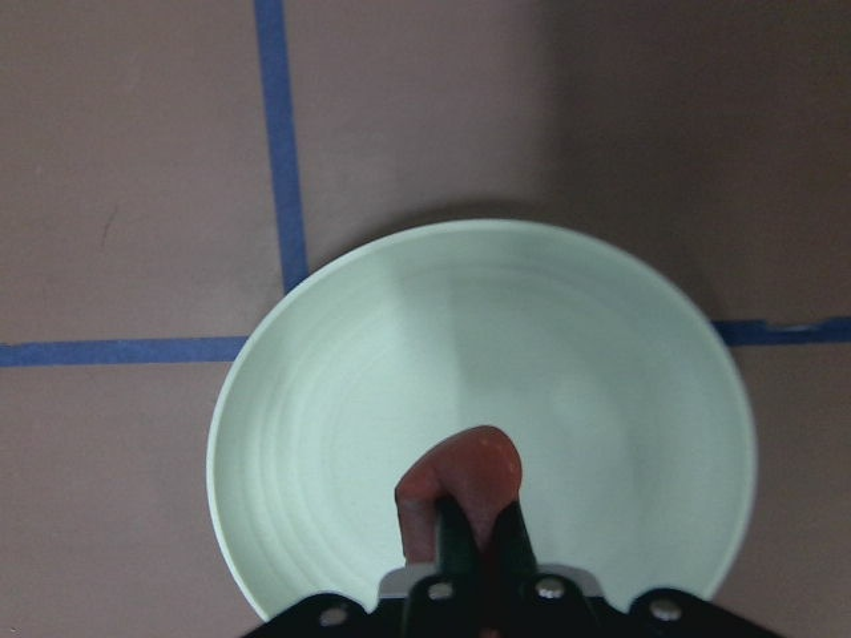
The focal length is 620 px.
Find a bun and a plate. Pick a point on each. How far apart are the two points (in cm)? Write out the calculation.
Bun: at (467, 472), depth ≈ 15.4 cm
Plate: at (559, 344), depth ≈ 23.2 cm
Gap in the image plane ≈ 4.9 cm
Depth gap = 23.2 - 15.4 = 7.8 cm
Distance = sqrt(gap in the image plane^2 + depth gap^2) = sqrt(4.9^2 + 7.8^2) = 9.2 cm
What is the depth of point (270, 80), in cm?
21.7
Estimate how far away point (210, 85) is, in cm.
21.9
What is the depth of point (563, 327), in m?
0.23
